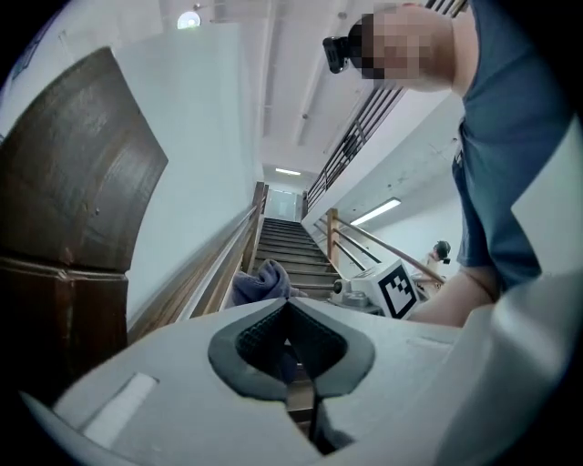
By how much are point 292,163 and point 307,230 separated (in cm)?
337.4

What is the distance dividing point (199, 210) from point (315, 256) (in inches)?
82.01

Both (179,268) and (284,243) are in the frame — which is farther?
(284,243)

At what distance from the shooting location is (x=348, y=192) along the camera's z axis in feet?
6.59

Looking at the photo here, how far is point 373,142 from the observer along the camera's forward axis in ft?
4.62

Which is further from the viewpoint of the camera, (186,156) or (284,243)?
(284,243)

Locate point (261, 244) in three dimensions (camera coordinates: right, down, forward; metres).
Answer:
(-0.542, 0.233, 2.449)

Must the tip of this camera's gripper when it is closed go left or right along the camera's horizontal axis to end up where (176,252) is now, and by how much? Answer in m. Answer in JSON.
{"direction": "left", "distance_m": 0.378}

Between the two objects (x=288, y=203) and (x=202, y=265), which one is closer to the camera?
(x=202, y=265)

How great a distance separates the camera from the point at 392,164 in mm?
1378

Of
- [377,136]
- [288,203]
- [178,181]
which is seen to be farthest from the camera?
[288,203]

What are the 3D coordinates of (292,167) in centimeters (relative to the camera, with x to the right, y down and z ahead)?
(4.4, -271.8, 554.2)

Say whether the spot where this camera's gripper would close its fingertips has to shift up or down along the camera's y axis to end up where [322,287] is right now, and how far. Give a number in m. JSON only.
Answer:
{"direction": "down", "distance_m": 0.605}

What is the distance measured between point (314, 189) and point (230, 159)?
377.4cm

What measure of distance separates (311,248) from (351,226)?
0.98 m

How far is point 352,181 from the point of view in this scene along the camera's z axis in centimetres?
187.6

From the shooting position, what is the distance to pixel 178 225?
36.5cm

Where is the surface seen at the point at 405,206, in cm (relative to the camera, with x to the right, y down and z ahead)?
(224.7, -50.3, 223.7)

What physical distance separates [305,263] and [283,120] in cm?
545.5

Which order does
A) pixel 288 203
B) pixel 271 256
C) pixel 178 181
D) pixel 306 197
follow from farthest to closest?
pixel 288 203
pixel 306 197
pixel 271 256
pixel 178 181

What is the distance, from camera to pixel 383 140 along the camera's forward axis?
1257mm

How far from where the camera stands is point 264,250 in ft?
7.27

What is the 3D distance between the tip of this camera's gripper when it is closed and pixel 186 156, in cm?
50.4

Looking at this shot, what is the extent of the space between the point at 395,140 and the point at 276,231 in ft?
9.15

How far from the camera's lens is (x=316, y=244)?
291.1 centimetres

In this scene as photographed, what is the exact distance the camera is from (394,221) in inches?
98.50

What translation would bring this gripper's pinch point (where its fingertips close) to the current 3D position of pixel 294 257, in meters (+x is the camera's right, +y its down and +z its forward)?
(0.039, 0.366, 2.110)
